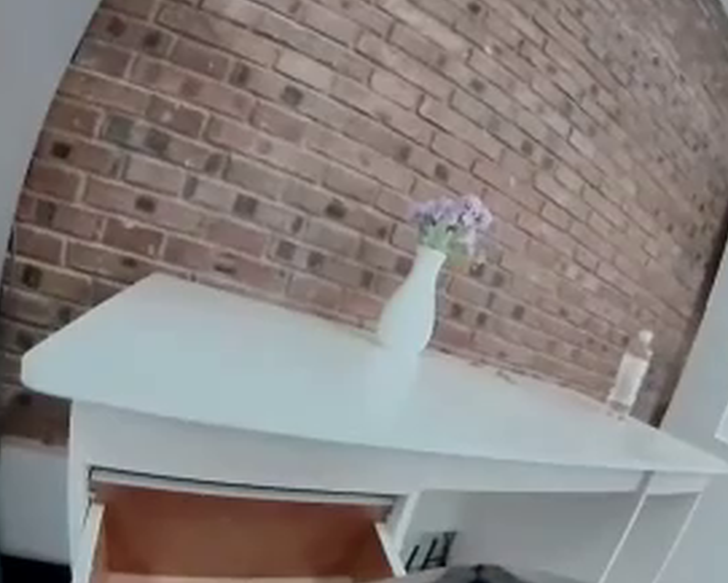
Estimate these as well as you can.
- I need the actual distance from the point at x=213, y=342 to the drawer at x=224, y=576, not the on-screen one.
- Approx. 9.9 in
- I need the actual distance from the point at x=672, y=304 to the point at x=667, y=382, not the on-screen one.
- Approx. 14.5 in
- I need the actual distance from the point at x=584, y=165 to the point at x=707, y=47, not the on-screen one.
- Approx. 38.1 in
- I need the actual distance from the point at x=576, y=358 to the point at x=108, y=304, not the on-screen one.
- Approx. 48.4 in
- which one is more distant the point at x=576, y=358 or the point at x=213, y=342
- The point at x=576, y=358
